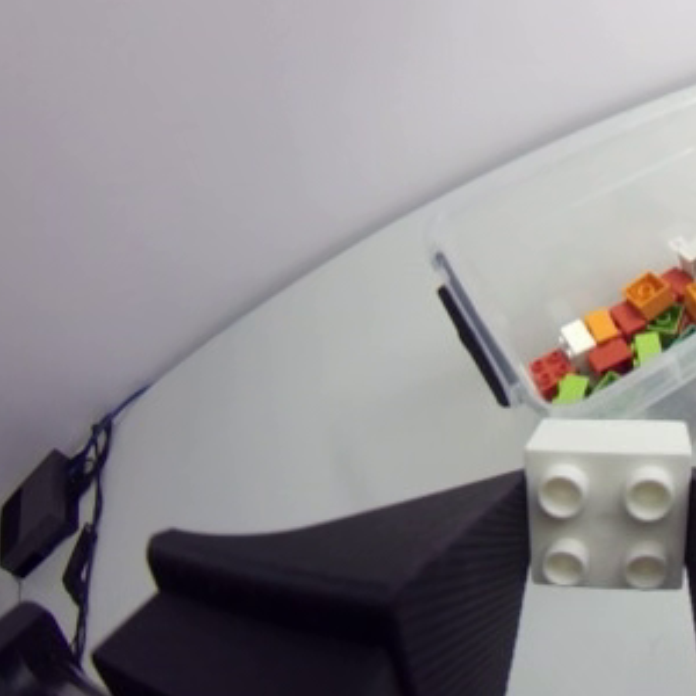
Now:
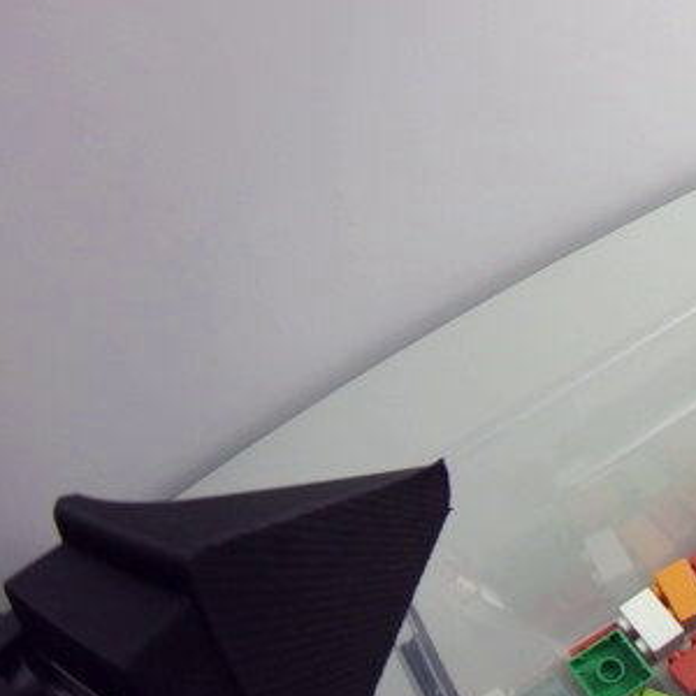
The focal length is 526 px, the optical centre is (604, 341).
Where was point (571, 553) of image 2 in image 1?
[532, 277]
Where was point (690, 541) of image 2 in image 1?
[610, 300]
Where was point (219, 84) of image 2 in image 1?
[313, 7]
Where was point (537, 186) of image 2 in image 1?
[532, 89]
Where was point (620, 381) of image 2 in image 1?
[562, 170]
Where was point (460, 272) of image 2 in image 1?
[472, 147]
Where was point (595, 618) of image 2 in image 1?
[546, 345]
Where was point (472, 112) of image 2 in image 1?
[488, 34]
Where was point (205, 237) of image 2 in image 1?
[292, 112]
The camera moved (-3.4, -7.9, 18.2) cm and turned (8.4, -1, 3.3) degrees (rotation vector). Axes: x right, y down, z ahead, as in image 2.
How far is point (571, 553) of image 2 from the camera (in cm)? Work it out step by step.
In image 1: (532, 277)
Lens distortion: too large to triangulate
Estimated depth: about 21.6 cm
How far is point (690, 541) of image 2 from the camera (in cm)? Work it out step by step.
In image 1: (610, 300)
Lens distortion: too large to triangulate
Estimated depth: about 27.1 cm
